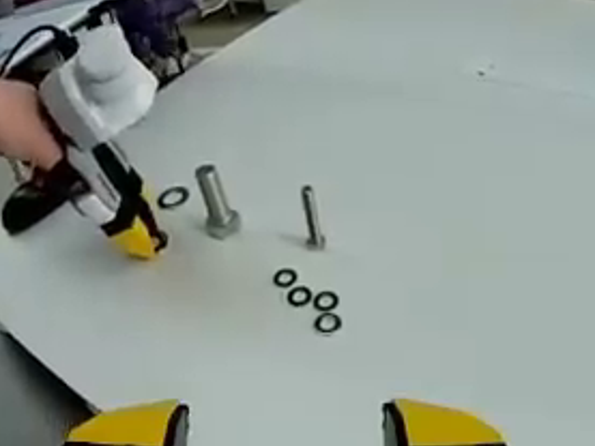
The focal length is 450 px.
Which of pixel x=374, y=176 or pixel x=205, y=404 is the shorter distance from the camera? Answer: pixel x=205, y=404
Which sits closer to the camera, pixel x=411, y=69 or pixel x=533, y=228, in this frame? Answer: pixel x=533, y=228
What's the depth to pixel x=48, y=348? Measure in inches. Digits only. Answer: 13.2
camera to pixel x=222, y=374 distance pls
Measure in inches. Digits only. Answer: 11.9
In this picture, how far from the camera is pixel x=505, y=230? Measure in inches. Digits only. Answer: 14.1
